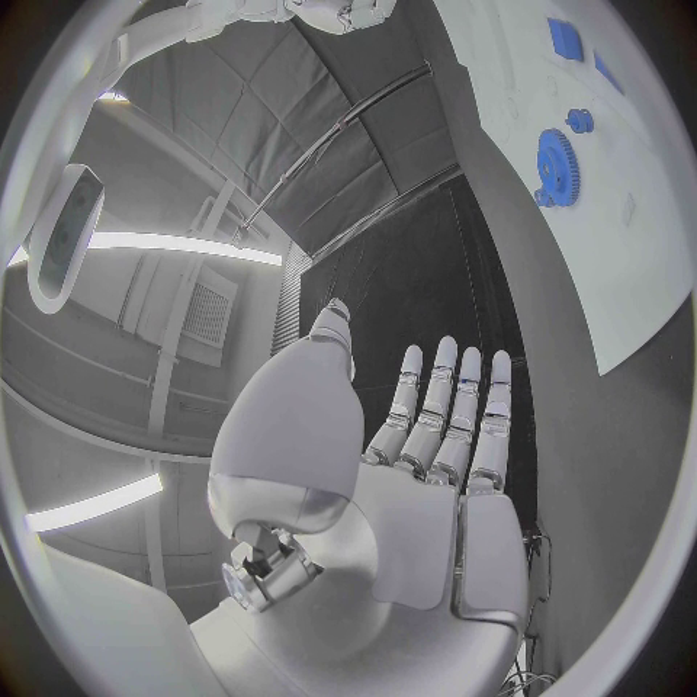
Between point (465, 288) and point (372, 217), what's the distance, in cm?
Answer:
69.2 cm
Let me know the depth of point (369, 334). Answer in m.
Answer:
0.880 m
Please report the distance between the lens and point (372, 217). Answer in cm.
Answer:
109.2 cm
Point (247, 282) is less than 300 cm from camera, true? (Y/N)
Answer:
Y
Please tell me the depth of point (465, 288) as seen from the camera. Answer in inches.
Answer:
26.0 in
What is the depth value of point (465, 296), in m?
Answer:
0.656 m
